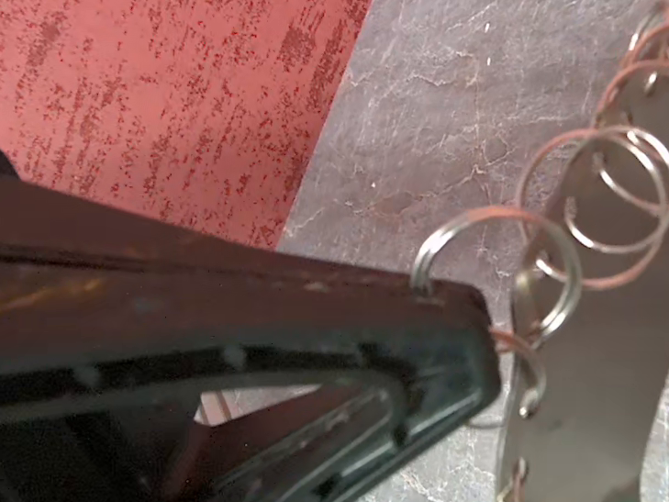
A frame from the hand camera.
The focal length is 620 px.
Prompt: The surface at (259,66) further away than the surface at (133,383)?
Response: Yes

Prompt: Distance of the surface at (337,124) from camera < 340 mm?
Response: No

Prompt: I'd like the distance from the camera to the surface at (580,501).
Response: 101 mm

